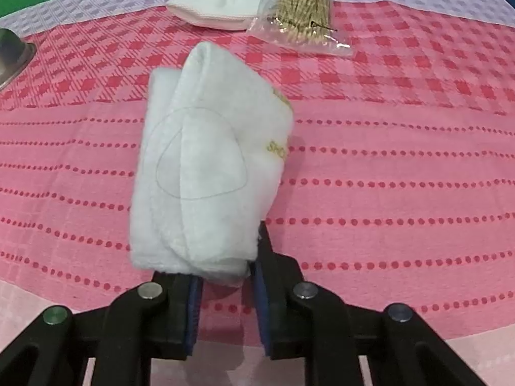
Q1. If this picture were rotated 90 degrees clockwise, which of the folded white slipper or the white knitted sock at <220, 1> would be further left?
A1. The folded white slipper.

Q2. Which fits the blank to make this true, closer to or farther from: 'the white knitted sock at <220, 1> is ___ the camera than the folded white slipper'?
A2. Farther from.

